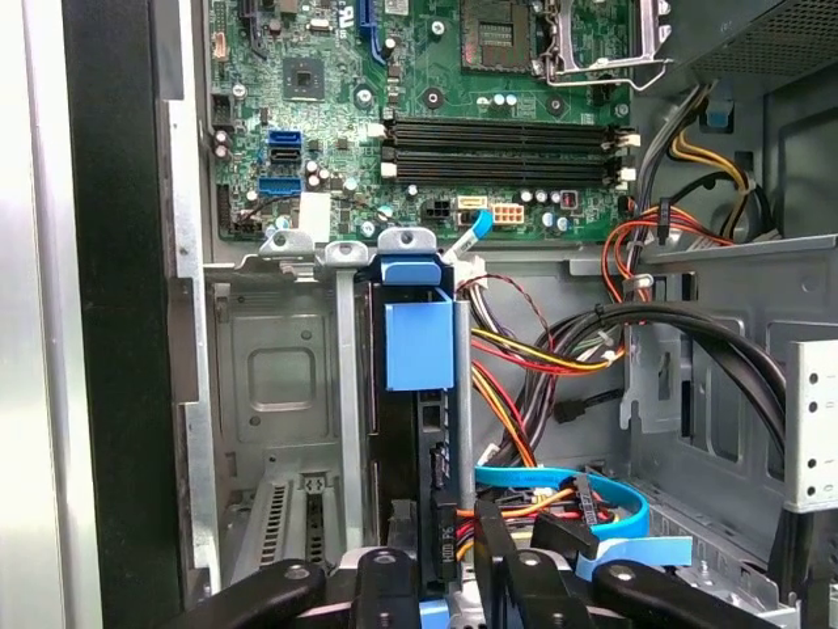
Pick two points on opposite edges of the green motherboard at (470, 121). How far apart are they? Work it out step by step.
True size ~ 24.1 cm
Edges: (211, 121), (627, 121)
Size in the image = 627 - 211 = 416 px
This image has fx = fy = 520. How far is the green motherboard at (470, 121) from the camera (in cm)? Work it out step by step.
Depth = focal length * true size / size in the image = 520 * 24.1 / 416 = 30.1 cm
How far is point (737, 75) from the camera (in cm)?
30.0
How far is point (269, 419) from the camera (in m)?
0.30
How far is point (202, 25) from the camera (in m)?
0.27
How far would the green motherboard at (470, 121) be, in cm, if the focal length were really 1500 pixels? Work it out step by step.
Depth = focal length * true size / size in the image = 1500 * 24.1 / 416 = 86.9 cm
